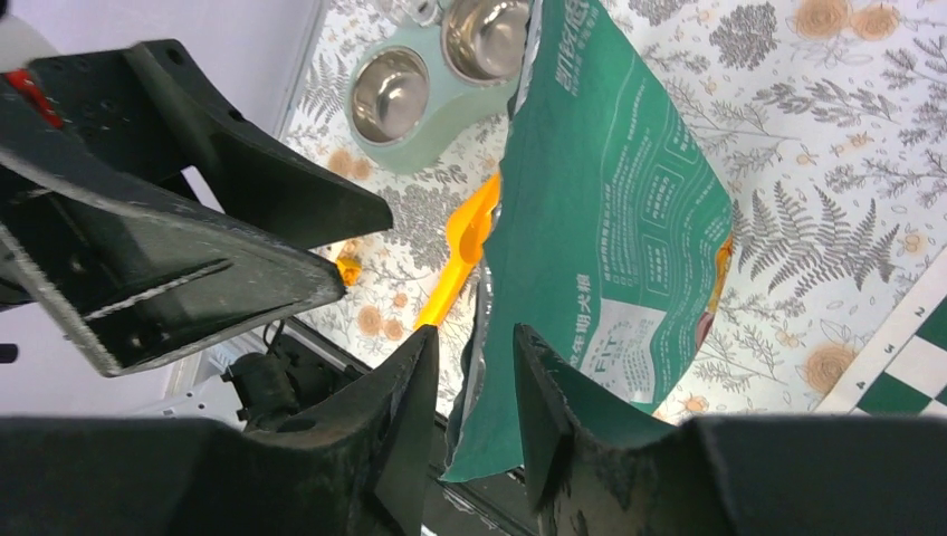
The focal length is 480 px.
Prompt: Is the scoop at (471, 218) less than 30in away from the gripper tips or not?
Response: yes

